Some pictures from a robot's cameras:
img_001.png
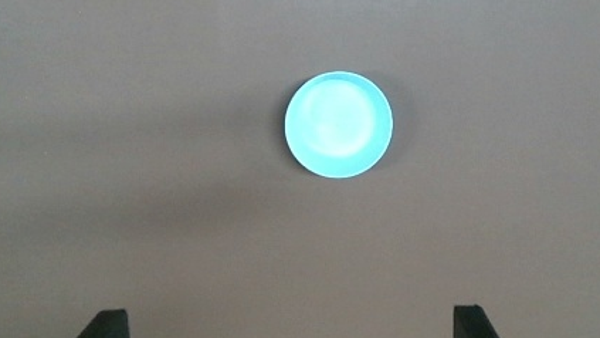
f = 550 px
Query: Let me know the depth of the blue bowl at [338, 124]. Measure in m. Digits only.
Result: 0.647
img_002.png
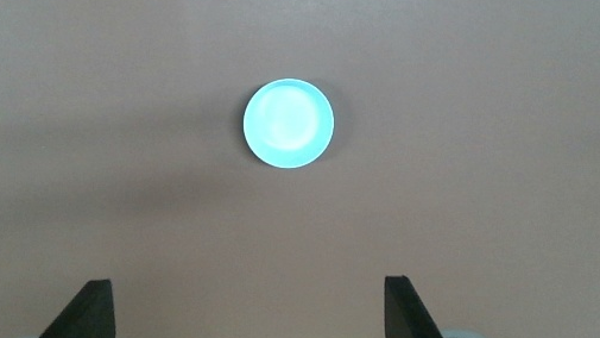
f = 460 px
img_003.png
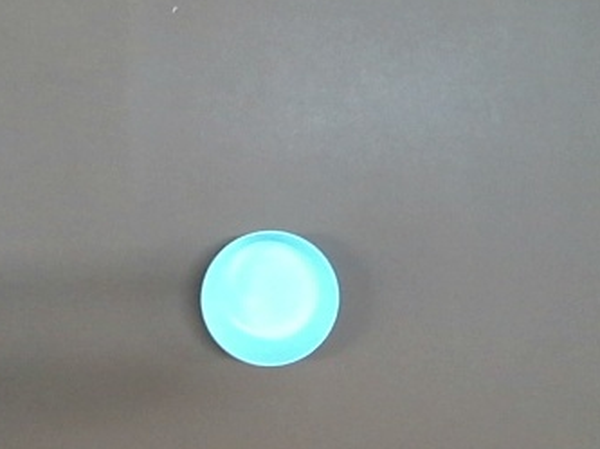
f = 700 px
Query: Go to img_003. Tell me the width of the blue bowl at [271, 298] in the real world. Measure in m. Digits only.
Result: 0.124
